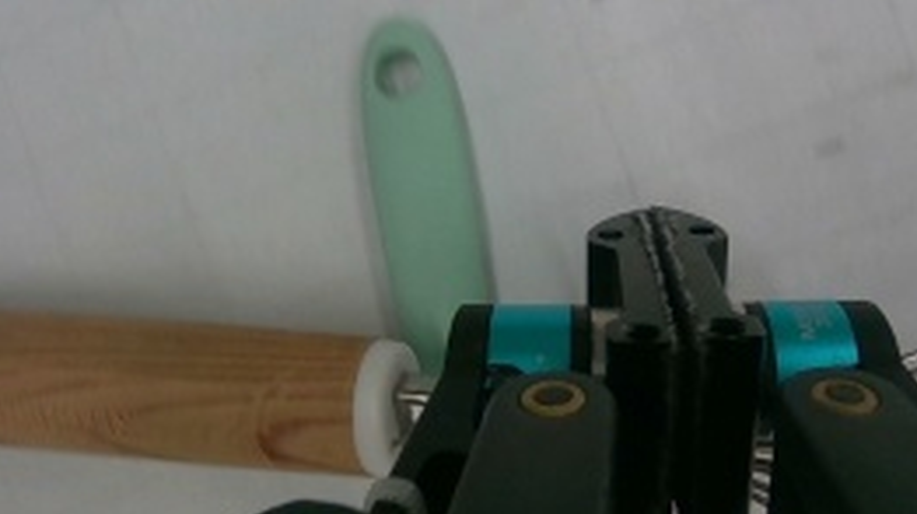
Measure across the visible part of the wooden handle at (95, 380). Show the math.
Physical size: about 2.0 cm
Endpoints: (90, 449), (100, 320)
Size in pixels = sqrt((100 - 90)^2 + (449 - 320)^2) = 129 px
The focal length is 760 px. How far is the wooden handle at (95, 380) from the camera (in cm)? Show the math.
Distance = focal length * physical size / size in pixels = 760 * 2.0 / 129 = 11.8 cm
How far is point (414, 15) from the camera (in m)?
0.123
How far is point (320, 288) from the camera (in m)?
0.125
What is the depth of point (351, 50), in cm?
12.4
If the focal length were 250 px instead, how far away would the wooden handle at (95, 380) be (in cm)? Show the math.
Distance = focal length * physical size / size in pixels = 250 * 2.0 / 129 = 3.9 cm
